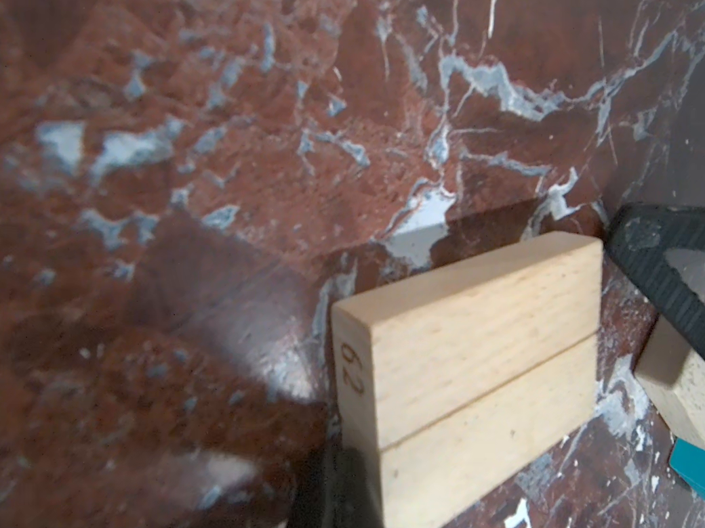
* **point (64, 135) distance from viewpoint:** 6 cm.
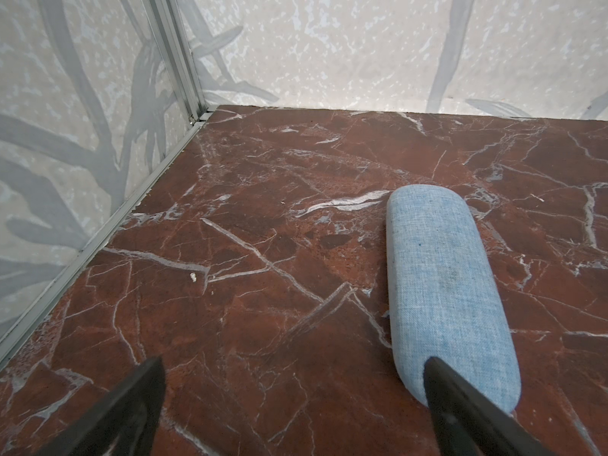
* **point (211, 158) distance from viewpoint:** 31 cm.
